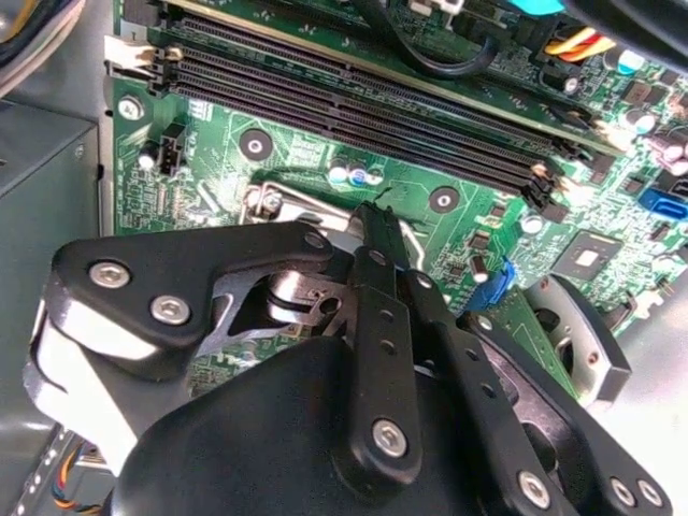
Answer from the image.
What margin of depth does the spot at 17,476 have over the spot at 119,397? Roughly is fine. Tell me briefly. Around 10 centimeters deeper.
What margin of depth does the spot at 428,305 have over the spot at 88,334? Roughly is fine. Tell me briefly. Around 5 centimeters deeper.
What margin of depth does the spot at 270,183 have over the spot at 464,27? Roughly is fine. Tell me briefly. Around 5 centimeters deeper.
The spot at 88,334 is how far from the spot at 119,397? Roughly is fine. Tell me briefly. That's roughly 1 centimeter.
Depth of the spot at 449,278 from the viewer? Roughly is fine. Tell me briefly. About 19 centimeters.
